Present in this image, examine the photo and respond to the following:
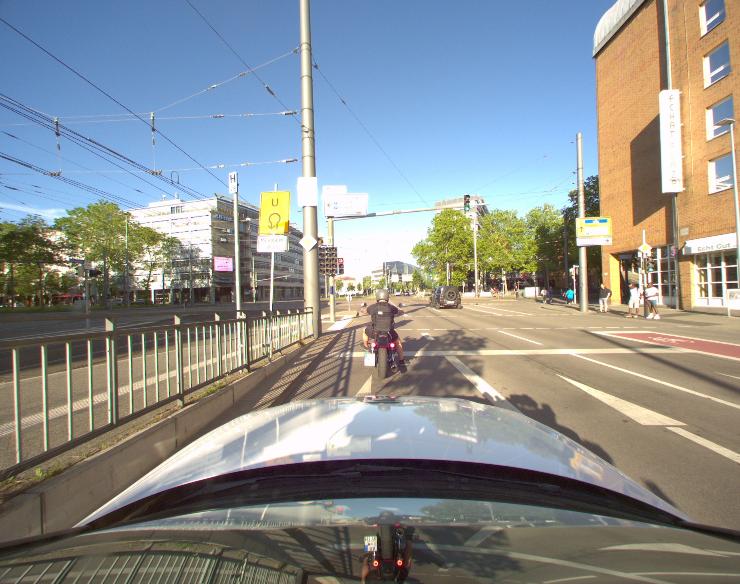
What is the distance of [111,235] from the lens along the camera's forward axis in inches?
1943

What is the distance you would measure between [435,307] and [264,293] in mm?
64865

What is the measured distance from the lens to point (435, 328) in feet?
36.7

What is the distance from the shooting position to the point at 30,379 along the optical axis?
4.23 metres

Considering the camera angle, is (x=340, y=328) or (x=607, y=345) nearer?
(x=607, y=345)

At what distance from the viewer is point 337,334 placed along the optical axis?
30.3 feet

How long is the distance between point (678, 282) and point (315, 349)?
69.4ft

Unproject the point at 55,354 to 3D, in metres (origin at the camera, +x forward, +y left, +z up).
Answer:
(1.73, 2.00, -0.40)

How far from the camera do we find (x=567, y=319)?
46.1ft

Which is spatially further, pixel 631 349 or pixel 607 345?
pixel 607 345

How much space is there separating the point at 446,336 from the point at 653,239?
18.0 metres

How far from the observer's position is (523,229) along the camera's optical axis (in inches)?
2308

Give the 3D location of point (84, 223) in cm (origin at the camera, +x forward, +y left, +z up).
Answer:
(5019, 5270, 1189)

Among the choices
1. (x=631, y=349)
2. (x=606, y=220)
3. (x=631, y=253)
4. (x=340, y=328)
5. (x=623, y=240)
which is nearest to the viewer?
(x=631, y=349)

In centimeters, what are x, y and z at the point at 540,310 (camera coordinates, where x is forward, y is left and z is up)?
(2009, -1200, -143)

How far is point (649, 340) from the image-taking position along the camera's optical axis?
8.11m

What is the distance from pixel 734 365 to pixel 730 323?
8.91 meters

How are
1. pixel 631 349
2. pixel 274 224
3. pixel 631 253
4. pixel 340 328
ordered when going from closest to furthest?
pixel 274 224 < pixel 631 349 < pixel 340 328 < pixel 631 253

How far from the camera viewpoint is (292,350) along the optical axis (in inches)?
242

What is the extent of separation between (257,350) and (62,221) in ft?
226

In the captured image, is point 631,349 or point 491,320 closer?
point 631,349

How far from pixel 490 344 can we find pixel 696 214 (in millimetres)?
16976

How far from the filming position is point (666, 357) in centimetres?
613
